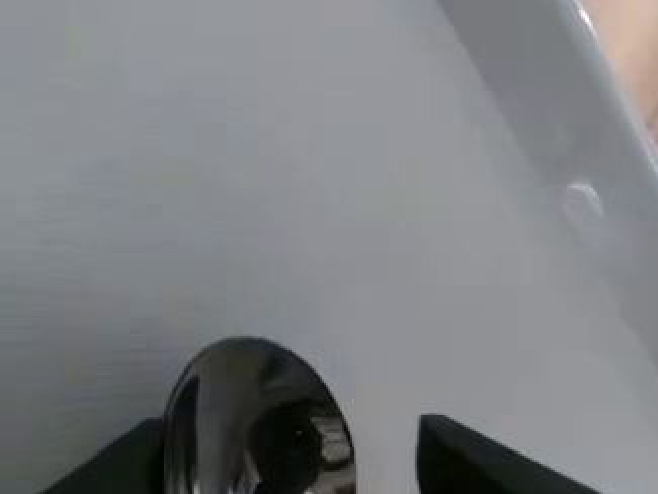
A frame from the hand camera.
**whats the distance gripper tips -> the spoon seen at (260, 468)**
0.7 cm.

